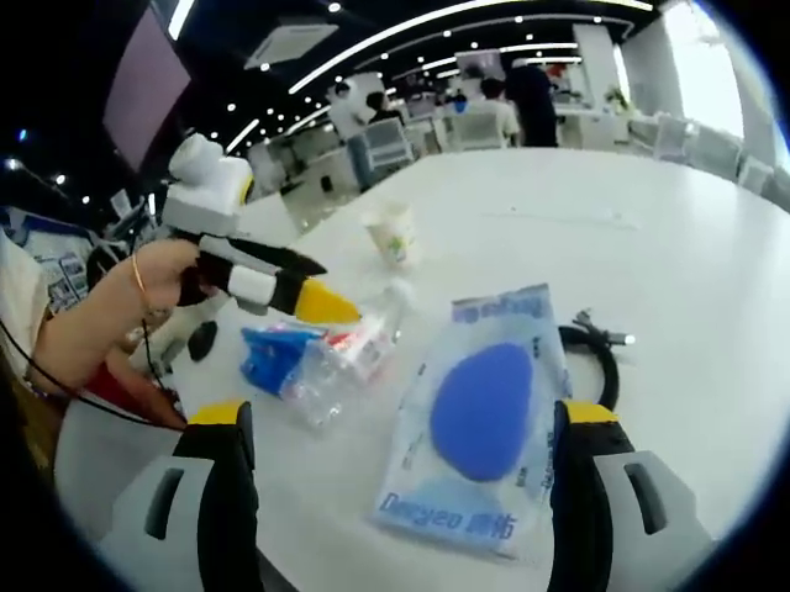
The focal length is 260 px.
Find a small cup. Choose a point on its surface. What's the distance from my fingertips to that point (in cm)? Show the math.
Where the fingertips would meet: pixel (422, 397), depth: about 12.8 cm
Small cup: pixel (390, 225), depth: about 34.2 cm
Forward = object depth - fingertip depth = 34.2 - 12.8 = 21.4 cm
Right of the fingertips: about -2.4 cm
Down from the fingertips: about -14.3 cm
Straight-line distance = sqrt(forward^2 + right^2 + down^2) = sqrt(21.4^2 + (-2.4)^2 + (-14.3)^2) = 25.8 cm
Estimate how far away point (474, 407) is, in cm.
17.4
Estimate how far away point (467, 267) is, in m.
0.342
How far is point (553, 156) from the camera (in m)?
0.658
